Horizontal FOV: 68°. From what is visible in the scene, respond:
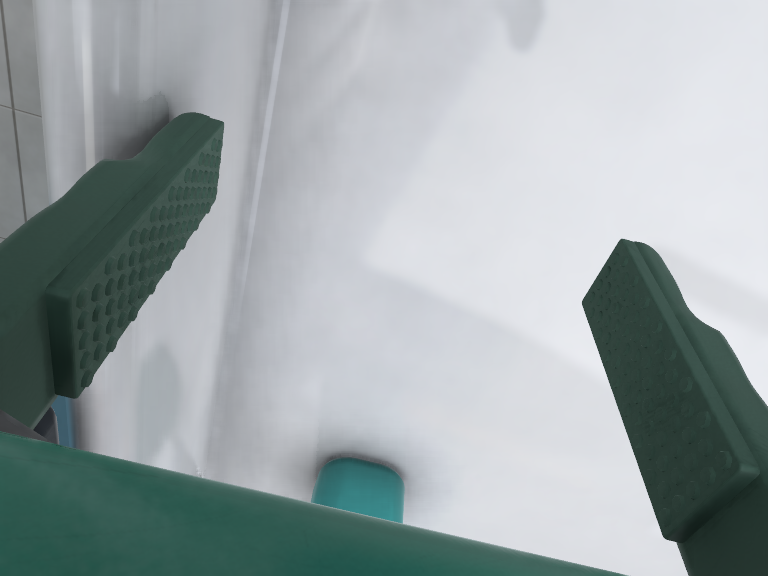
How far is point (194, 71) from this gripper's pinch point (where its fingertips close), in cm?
6.6

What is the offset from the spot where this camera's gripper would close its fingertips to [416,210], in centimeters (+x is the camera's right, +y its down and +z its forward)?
(0.6, -1.6, 10.5)

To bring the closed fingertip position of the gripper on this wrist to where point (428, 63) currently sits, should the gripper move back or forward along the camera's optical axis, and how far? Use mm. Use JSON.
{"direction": "forward", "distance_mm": 69}

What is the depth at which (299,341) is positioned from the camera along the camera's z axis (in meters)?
0.30

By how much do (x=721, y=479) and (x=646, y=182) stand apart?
172mm

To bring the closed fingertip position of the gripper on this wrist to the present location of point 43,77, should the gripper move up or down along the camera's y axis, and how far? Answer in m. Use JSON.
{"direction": "up", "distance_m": 0.024}

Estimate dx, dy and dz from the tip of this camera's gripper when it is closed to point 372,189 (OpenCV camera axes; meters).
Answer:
(-0.013, -0.025, 0.101)

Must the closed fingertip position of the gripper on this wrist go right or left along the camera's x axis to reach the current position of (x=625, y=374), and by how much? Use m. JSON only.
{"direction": "right", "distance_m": 0.045}

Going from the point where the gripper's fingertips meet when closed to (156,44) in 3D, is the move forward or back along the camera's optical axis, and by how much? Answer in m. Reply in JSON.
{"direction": "back", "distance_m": 0.032}

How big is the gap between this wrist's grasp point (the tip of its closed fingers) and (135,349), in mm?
85

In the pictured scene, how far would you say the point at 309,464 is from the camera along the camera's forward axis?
359 millimetres

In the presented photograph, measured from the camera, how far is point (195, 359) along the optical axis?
0.781ft

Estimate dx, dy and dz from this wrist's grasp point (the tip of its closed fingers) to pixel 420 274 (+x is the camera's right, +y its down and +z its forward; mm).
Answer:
(9, 12, 125)

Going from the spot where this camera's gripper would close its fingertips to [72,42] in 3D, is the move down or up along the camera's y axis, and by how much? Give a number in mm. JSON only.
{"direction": "up", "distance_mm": 27}

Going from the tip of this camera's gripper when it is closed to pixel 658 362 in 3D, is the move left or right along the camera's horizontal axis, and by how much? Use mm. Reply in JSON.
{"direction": "right", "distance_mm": 46}

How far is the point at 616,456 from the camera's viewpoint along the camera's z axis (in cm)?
33.3

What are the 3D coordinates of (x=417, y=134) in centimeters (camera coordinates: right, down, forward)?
(1.4, -6.2, 23.0)

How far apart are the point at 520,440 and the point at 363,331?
4.69 inches

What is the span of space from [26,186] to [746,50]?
1.24m

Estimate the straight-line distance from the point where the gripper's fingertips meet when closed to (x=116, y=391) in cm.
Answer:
9.8
